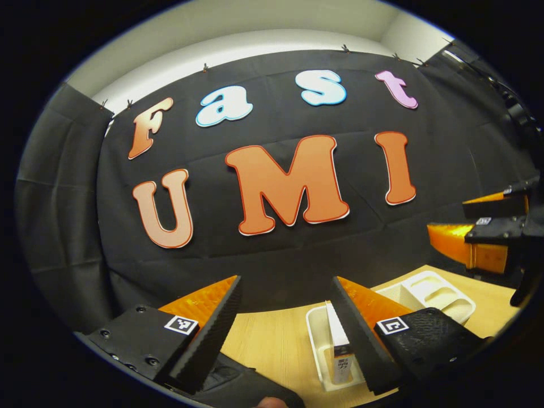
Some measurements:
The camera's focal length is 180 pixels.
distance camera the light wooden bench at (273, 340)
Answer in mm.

431

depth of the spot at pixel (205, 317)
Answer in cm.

7.8

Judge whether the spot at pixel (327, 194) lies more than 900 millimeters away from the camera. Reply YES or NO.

NO

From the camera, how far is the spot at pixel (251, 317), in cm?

61.1

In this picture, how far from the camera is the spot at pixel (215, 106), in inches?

23.8

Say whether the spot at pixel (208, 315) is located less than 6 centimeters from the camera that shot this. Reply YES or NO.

NO

